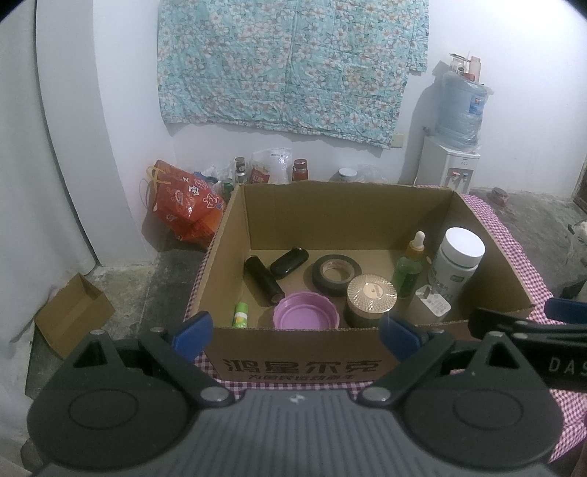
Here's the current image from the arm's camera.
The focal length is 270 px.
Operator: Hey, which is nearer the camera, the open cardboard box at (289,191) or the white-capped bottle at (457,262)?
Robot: the white-capped bottle
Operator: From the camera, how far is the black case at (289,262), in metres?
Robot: 0.381 m
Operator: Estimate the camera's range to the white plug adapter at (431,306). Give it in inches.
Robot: 8.3 in
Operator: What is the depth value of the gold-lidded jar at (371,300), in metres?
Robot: 0.235 m
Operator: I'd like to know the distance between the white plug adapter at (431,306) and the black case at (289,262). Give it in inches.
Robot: 8.4 in
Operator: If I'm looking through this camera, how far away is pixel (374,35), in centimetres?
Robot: 100.3 cm
